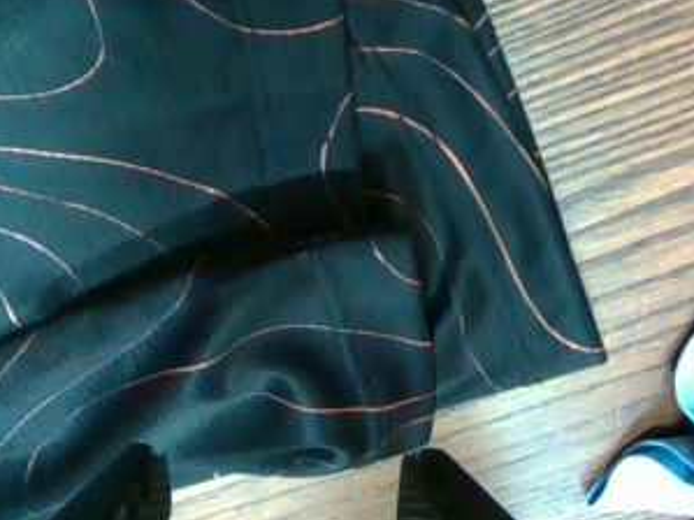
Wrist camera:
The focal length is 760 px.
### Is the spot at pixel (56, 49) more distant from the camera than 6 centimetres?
yep

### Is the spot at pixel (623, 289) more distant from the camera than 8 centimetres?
yep

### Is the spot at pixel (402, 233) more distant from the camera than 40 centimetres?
nope

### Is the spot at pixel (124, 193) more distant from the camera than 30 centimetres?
nope

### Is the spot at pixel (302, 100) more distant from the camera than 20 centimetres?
nope

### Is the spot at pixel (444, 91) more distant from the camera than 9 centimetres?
yep

